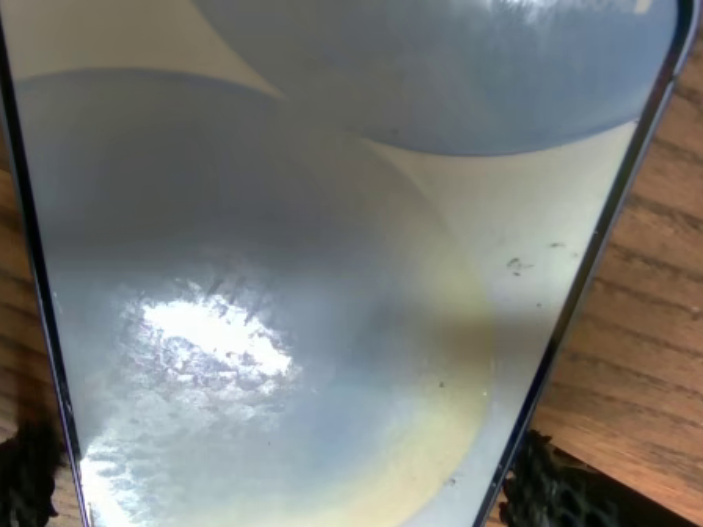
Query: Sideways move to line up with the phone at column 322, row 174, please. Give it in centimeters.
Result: Right 0.6cm
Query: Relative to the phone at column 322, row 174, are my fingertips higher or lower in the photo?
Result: Lower
